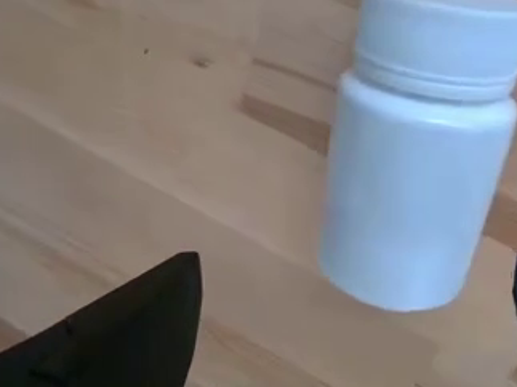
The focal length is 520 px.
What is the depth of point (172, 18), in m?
0.159
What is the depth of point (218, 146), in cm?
17.2
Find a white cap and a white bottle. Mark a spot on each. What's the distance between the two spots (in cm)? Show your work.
White cap: at (444, 32), depth ≈ 9.4 cm
White bottle: at (426, 112), depth ≈ 10.1 cm
Gap in the image plane ≈ 1.4 cm
Depth gap = 10.1 − 9.4 = 0.7 cm
Distance = √(gap in the image plane² + depth gap²) = √(1.4² + 0.7²) = 1.6 cm
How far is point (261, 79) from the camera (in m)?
0.155
